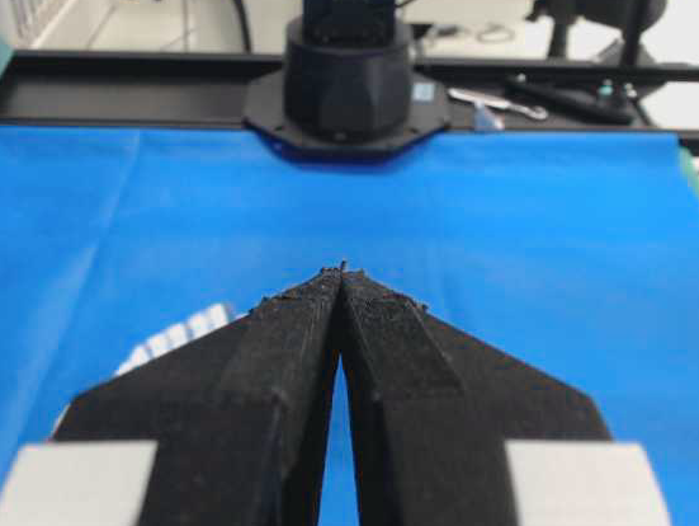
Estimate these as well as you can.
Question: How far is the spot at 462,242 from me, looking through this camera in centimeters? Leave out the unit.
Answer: 65.6

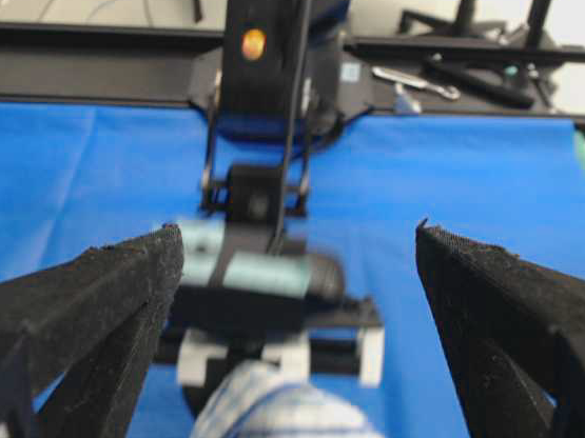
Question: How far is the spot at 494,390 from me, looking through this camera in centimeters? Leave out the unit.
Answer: 12.8

